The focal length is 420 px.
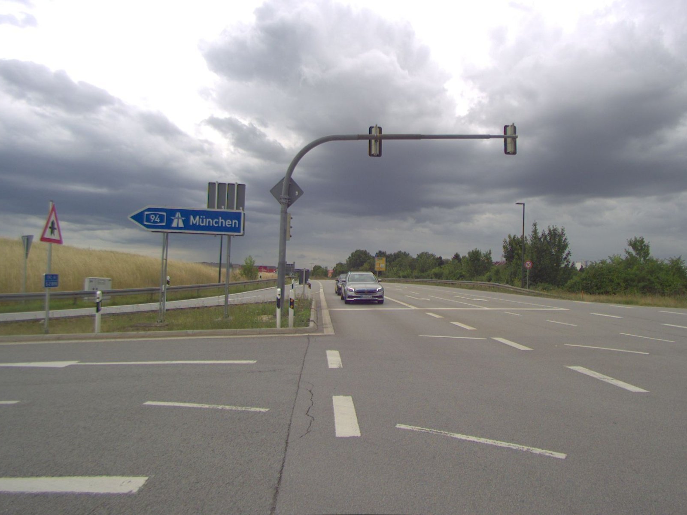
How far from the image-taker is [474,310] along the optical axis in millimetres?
15069

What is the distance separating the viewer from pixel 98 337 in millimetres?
9451

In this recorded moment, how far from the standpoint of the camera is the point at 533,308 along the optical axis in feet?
51.9

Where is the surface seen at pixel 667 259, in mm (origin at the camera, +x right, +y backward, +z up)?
(23253, -29287, -114)

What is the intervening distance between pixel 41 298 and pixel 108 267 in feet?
21.9

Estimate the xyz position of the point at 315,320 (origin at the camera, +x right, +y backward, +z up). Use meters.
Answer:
(-0.79, -11.99, -1.71)

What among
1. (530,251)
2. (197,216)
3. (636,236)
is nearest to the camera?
(197,216)

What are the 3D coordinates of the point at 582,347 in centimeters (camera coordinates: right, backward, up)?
(452, -779, -164)

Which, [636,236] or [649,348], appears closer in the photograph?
[649,348]

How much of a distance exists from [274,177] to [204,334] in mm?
6166

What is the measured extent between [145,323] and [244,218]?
169 inches

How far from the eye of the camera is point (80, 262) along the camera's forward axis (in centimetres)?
3000

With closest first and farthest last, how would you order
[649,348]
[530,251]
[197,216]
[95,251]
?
[649,348], [197,216], [95,251], [530,251]

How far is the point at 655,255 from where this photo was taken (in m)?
30.6

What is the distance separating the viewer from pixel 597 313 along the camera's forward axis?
14274mm

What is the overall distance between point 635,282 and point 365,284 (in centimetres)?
2225

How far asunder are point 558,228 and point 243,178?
3345 cm

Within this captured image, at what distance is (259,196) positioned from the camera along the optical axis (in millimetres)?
13848

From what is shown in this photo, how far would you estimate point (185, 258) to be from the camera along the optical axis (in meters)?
42.0

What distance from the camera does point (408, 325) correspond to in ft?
35.9

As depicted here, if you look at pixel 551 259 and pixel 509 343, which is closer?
pixel 509 343

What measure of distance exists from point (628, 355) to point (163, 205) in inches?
503

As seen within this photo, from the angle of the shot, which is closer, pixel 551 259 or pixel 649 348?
pixel 649 348
